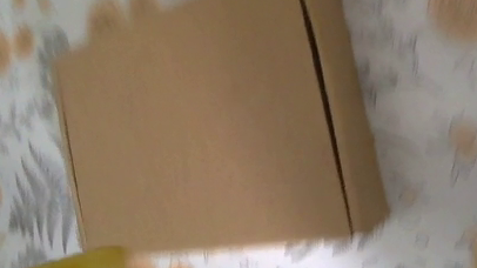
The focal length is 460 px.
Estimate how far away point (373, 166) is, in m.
0.238
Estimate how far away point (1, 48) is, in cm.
41.3
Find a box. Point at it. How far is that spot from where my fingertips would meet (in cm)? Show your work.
Where the fingertips would meet: at (303, 267), depth ≈ 9.3 cm
Box: at (216, 131), depth ≈ 24.5 cm
Ahead = object depth − fingertip depth = 24.5 − 9.3 = 15.2 cm
Right of the fingertips ≈ -4.4 cm
Down from the fingertips ≈ -1.5 cm
Total distance = √(ahead² + right² + down²) = √(15.2² + (-4.4)² + (-1.5)²) = 15.9 cm
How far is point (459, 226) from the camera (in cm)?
22.6
